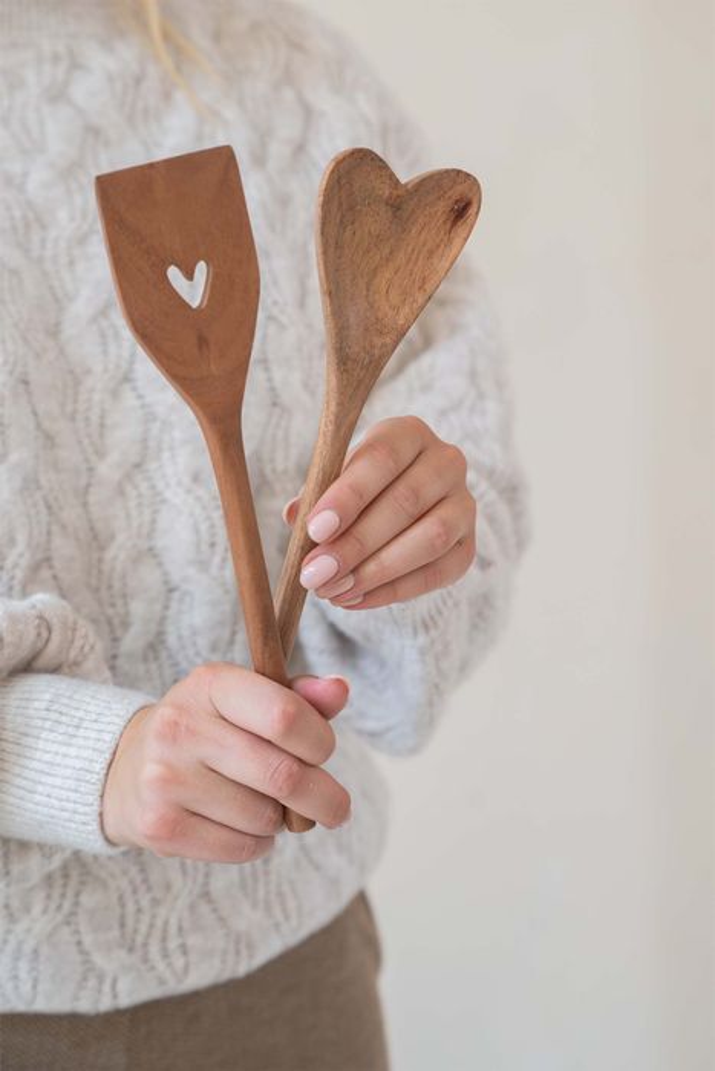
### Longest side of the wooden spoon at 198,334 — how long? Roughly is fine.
around 29 cm

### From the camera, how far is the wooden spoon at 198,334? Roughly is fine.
85 cm.

